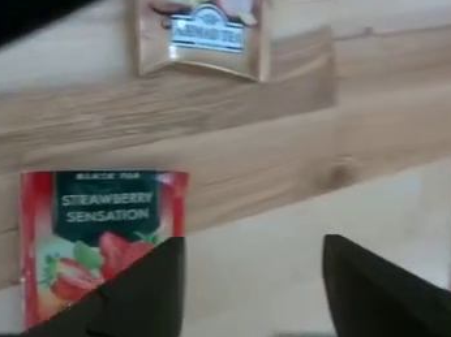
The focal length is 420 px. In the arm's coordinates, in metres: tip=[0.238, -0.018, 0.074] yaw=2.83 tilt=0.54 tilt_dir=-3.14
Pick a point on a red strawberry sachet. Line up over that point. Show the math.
Red strawberry sachet: pixel (99, 214)
Where the gripper would land: (150, 198)
Offset right in the image ~ -0.021 m
Offset up in the image ~ -0.004 m
Image right, in the arm's axes = (cos(yaw), sin(yaw)) = (cos(2.83), sin(2.83)) = (-0.952, 0.307)
Image up, in the arm's axes = (-sin(yaw), cos(yaw)) = (-0.307, -0.952)
Move = offset right * image right + offset up * image up = -0.021 * (-0.952, 0.307) + (-0.004) * (-0.307, -0.952) = (0.021, -0.003) m
Goal = tip + move = (0.238, -0.018) + (0.021, -0.003) = (0.259, -0.021) m
Distance to move = sqrt(0.021**2 + (-0.003)**2) = 0.021 m
Lined up before the move (within 0.02 m)? 0.021 >= 0.02, so no
